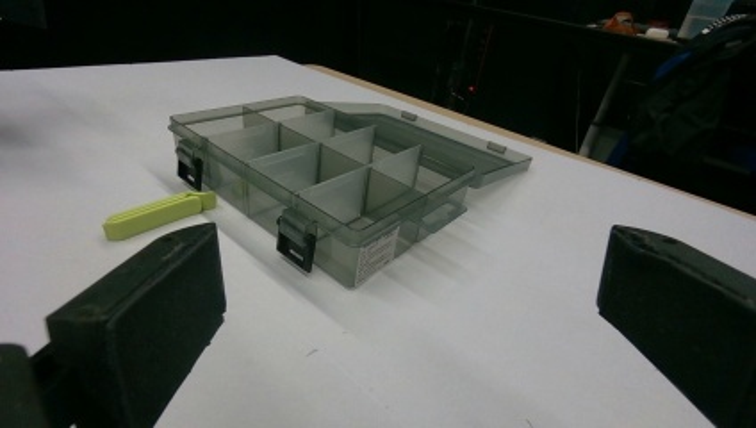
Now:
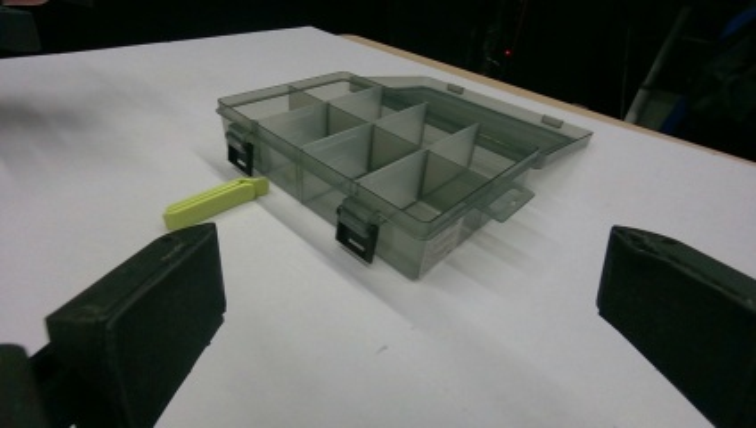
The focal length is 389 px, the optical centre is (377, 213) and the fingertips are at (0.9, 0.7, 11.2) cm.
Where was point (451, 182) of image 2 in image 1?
[395, 200]
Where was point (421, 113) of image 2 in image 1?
[370, 135]
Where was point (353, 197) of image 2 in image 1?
[293, 208]
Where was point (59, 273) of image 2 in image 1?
out of view
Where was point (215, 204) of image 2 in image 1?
[160, 216]
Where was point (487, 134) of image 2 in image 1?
[431, 156]
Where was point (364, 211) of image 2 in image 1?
[302, 221]
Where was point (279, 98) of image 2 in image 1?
[233, 119]
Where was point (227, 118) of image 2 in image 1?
[178, 135]
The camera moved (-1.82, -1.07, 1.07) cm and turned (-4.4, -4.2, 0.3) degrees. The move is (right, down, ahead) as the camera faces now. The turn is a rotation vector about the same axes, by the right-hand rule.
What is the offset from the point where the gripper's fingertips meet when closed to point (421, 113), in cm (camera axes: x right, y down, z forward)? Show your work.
Same point in image 1: (370, 135)
Lens distortion: small
With the camera's turn undone = (370, 135) rotated by (4.4, 4.2, -0.3) degrees = (398, 103)
Shift in x = 398 - 421 = -23 px
Pixels from centre = 398 - 377 = 21 px
Depth = (focal length * move right - pixels from centre * move ahead) / shift = (389 * (-1.82) - 21 * 1.07) / (-23) = (-707.98 - 22.47) / (-23) = -730.45 / (-23) = 31.8 cm
Right of the camera = (x - centre x) * depth / focal length = (421 - 377) * 31.8 / 389 = 3.6 cm
Down from the camera = (y - centre y) * depth / focal length = (113 - 213) * 31.8 / 389 = -8.2 cm
From the fingertips = (right, down, depth) - fingertips = (3.6, -8.2, 31.8) - (0.9, 0.7, 11.2) = (2.7, -8.9, 20.6) cm
Would the fingertips close on that exact spot? no
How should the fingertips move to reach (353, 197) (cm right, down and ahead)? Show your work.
Same point in image 1: (293, 208)
Lens distortion: small
With the camera's turn undone = (293, 208) rotated by (4.4, 4.2, -0.3) degrees = (322, 179)
Shift in x = 322 - 353 = -31 px
Pixels from centre = 322 - 377 = -55 px
Depth = (focal length * move right - pixels from centre * move ahead) / shift = (389 * (-1.82) - (-55) * 1.07) / (-31) = (-707.98 - (-58.85)) / (-31) = -649.13 / (-31) = 20.9 cm
Right of the camera = (x - centre x) * depth / focal length = (353 - 377) * 20.9 / 389 = -1.3 cm
Down from the camera = (y - centre y) * depth / focal length = (197 - 213) * 20.9 / 389 = -0.9 cm
From the fingertips = (right, down, depth) - fingertips = (-1.3, -0.9, 20.9) - (0.9, 0.7, 11.2) = (-2.2, -1.6, 9.7) cm
Would the fingertips close on that exact spot? no
